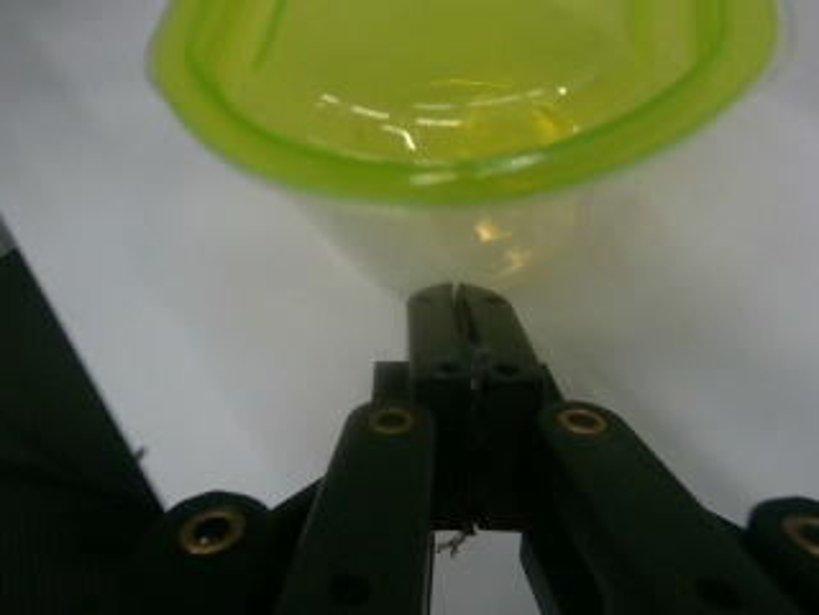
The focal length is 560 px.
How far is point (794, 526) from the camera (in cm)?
5.6
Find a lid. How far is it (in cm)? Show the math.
Pixel: (413, 101)
Opposite edges: (170, 101), (728, 101)
Size in the image = 728 − 170 = 558 px
Actual size ≈ 16.8 cm
Depth = focal length × actual size ÷ size in the image = 560 × 16.8 ÷ 558 = 16.9 cm
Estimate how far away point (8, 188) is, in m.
0.18
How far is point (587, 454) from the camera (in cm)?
6.5
